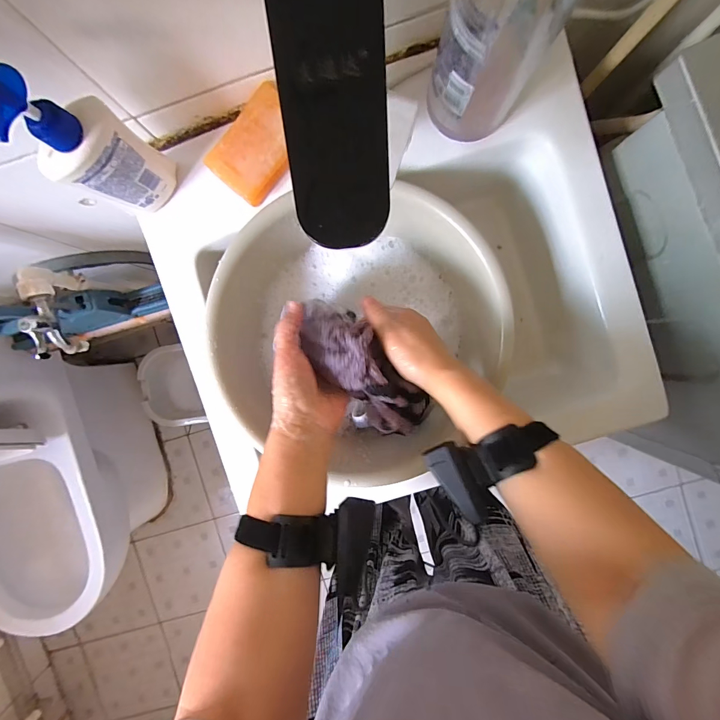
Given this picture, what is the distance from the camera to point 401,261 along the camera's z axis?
0.466 meters

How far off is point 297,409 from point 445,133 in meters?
0.321

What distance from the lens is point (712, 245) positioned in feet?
1.116

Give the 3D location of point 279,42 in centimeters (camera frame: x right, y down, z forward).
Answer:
(-4.0, -16.0, 18.2)

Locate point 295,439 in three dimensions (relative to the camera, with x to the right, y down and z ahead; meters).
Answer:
(-0.055, 0.068, 0.306)

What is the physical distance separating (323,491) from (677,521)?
1.340 meters

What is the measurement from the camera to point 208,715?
214mm

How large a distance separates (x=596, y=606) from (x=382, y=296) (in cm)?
36.7

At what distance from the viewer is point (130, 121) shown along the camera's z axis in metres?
0.358

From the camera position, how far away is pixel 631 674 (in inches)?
7.97

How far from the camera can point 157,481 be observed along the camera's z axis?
1.226 m

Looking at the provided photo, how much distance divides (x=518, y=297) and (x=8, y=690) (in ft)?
6.202

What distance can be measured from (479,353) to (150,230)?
40.4cm

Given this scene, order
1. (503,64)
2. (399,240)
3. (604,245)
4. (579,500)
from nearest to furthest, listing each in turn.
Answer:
1. (579,500)
2. (503,64)
3. (604,245)
4. (399,240)

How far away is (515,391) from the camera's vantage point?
489 millimetres

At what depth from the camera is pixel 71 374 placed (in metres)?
0.867

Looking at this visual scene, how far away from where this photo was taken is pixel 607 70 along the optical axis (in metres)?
0.416

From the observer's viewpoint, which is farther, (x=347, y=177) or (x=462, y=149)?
(x=462, y=149)

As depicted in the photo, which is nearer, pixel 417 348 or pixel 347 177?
pixel 347 177

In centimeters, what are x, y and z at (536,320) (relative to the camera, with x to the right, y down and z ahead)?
(24.2, -5.5, 49.5)

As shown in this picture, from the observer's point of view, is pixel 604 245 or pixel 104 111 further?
pixel 604 245

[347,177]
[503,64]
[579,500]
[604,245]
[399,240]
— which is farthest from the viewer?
[399,240]

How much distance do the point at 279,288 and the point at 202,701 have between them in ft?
1.327
